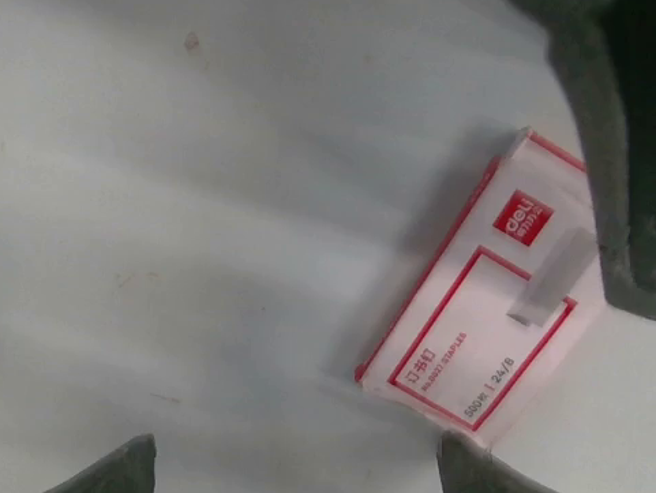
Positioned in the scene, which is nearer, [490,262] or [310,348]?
[490,262]

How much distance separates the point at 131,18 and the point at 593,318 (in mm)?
141

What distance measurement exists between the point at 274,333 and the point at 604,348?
9.0cm

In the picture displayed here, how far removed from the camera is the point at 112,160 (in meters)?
0.15

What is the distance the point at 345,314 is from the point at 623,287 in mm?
78

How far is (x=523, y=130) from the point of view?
127 mm

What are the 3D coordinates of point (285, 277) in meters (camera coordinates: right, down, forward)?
(-0.012, 0.009, 0.152)

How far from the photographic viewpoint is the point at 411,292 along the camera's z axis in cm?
14.5

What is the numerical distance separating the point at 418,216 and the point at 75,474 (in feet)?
0.32

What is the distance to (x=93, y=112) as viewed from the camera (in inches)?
5.76

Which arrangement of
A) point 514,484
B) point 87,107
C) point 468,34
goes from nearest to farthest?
point 514,484
point 468,34
point 87,107

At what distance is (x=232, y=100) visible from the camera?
0.14m

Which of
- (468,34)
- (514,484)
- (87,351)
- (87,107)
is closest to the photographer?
(514,484)

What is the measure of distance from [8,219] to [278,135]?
3.61 inches

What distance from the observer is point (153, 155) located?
14.7 cm

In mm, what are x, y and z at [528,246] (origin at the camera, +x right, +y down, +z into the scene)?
(47, 0, 127)

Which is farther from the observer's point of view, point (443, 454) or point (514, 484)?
point (443, 454)

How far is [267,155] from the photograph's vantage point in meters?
0.14

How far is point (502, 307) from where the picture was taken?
13.2 cm

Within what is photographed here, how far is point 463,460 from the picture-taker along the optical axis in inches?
5.12

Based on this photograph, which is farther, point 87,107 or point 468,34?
point 87,107

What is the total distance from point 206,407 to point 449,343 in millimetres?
83

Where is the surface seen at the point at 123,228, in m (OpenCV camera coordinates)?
(-0.061, -0.005, 0.156)
